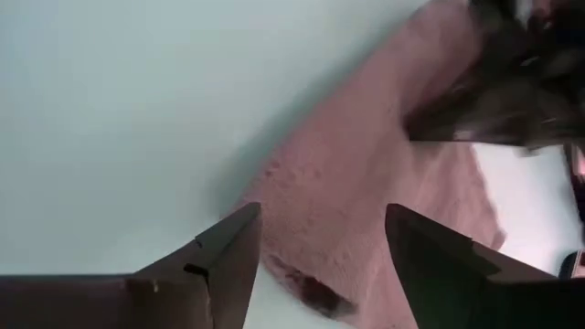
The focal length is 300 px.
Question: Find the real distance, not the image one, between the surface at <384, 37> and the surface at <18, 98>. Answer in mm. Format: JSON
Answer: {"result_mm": 253}

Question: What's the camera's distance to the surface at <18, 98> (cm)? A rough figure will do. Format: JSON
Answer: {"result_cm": 12}

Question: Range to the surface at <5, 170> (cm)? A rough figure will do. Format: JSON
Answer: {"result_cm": 12}

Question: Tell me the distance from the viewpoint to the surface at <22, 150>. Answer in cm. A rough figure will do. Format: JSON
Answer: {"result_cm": 12}

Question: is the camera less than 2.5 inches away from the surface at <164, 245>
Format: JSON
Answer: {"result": false}

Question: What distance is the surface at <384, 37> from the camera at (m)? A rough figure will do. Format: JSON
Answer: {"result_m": 0.26}

